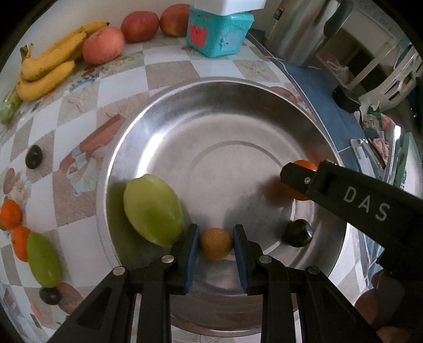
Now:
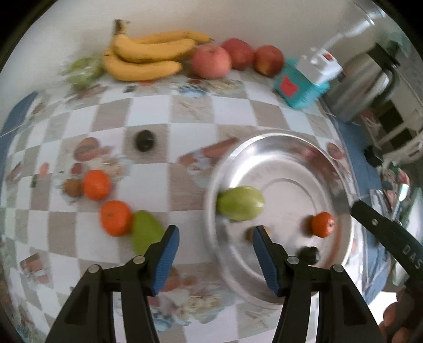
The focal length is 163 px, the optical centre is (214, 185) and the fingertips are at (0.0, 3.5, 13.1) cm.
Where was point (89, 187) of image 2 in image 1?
[3, 219]
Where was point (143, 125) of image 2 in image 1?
[38, 140]
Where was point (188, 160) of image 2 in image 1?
[67, 163]
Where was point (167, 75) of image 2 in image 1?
[64, 77]
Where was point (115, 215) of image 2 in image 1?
[16, 241]
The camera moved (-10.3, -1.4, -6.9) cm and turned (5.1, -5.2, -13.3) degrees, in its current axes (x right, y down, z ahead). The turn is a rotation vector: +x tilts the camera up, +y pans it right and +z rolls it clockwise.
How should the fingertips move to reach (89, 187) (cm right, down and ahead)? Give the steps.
In image 1: (3, 219)
Lens distortion: too large to triangulate
Depth ≈ 14.3 cm
Right of the camera ≈ -14.0 cm
Down from the camera ≈ 0.2 cm
Offset = (right, down, depth) - fingertips = (-14.0, 0.2, 14.3) - (0.0, 3.5, 13.1) = (-14.0, -3.3, 1.2) cm
Between the fingers? no
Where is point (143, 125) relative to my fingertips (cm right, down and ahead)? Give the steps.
In image 1: (38, 140)
Lens distortion: too large to triangulate
Depth ≈ 20.6 cm
Right of the camera ≈ -10.2 cm
Down from the camera ≈ -8.7 cm
Offset = (right, down, depth) - fingertips = (-10.2, -8.7, 20.6) - (0.0, 3.5, 13.1) = (-10.2, -12.2, 7.5) cm
Between the fingers? no
